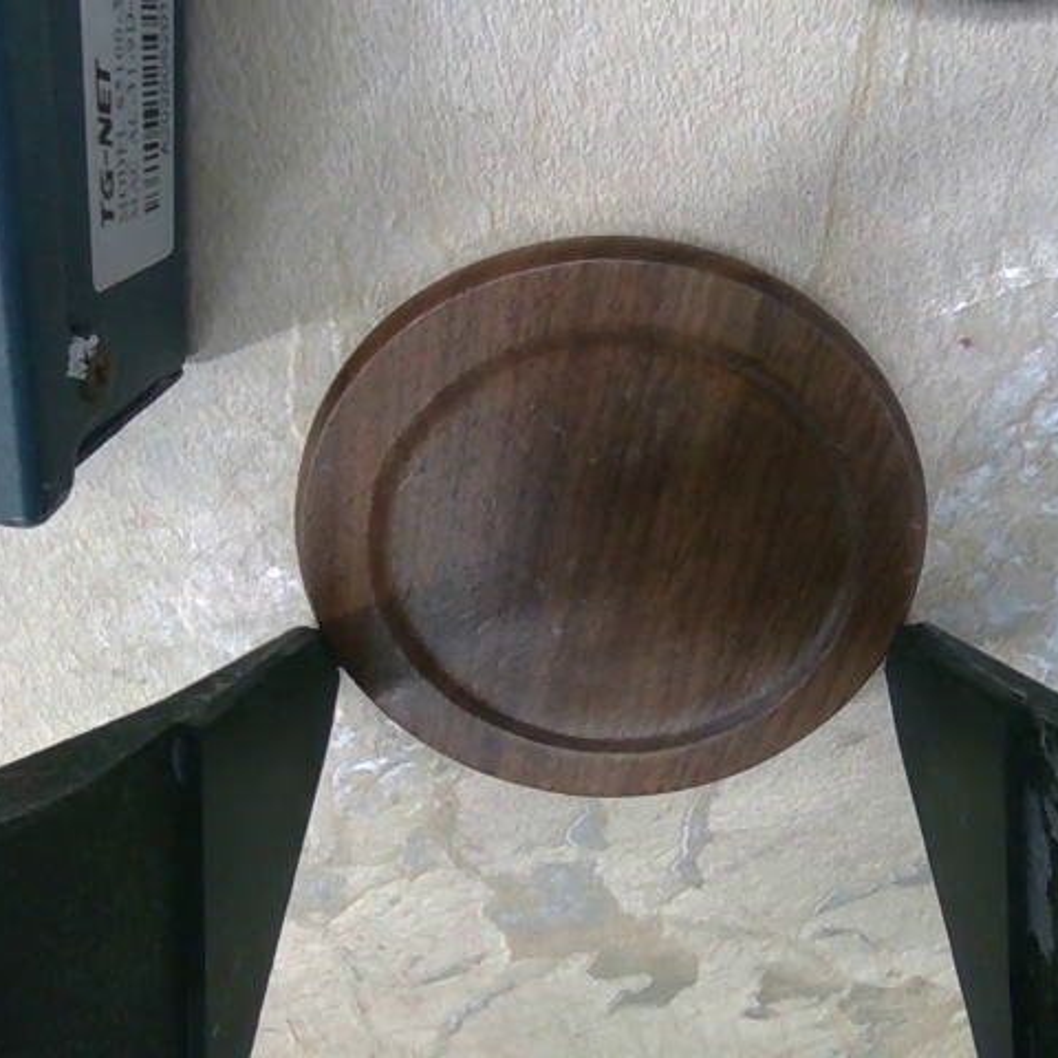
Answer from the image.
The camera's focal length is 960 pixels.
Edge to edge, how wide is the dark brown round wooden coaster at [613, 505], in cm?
~8.7 cm
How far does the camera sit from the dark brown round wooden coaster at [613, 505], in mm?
~132 mm
